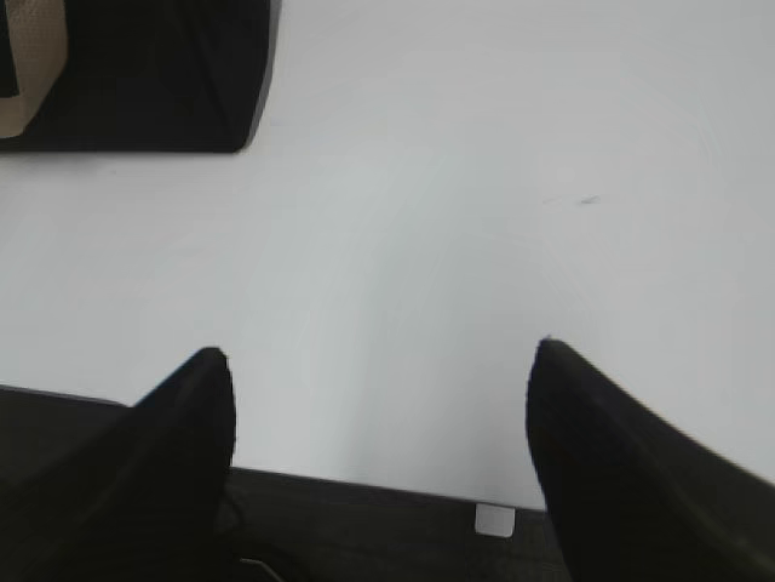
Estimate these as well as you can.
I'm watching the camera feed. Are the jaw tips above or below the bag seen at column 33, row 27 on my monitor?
Below
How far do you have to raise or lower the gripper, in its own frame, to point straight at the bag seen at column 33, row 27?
2.3 inches up
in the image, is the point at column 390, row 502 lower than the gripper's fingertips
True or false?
True
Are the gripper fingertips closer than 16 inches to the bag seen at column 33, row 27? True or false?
True
